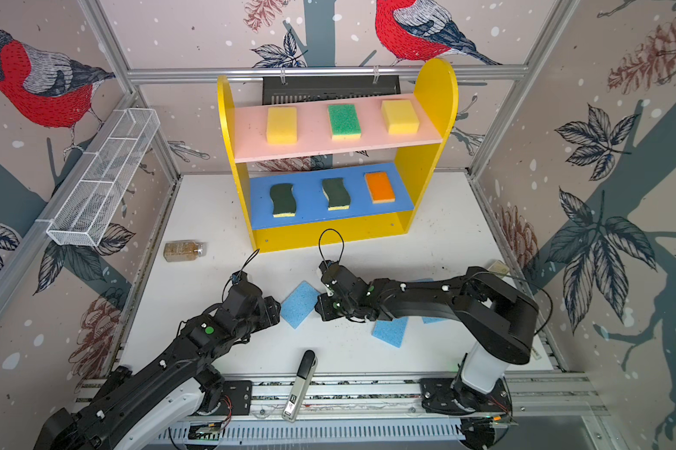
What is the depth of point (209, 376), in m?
0.658
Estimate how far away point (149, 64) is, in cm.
93.7
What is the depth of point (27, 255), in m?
0.593
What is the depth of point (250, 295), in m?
0.637
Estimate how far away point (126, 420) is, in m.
0.447
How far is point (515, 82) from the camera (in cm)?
97.0
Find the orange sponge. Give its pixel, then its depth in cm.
(381, 190), 96.7 cm
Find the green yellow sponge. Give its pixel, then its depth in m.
(344, 126), 0.739 m
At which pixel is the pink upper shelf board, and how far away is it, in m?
(313, 129), 0.758 m
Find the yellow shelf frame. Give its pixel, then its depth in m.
(442, 96), 0.685 m
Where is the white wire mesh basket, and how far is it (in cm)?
(82, 219), 70.8 cm
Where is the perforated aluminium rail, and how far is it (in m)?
(418, 431), 0.705 m
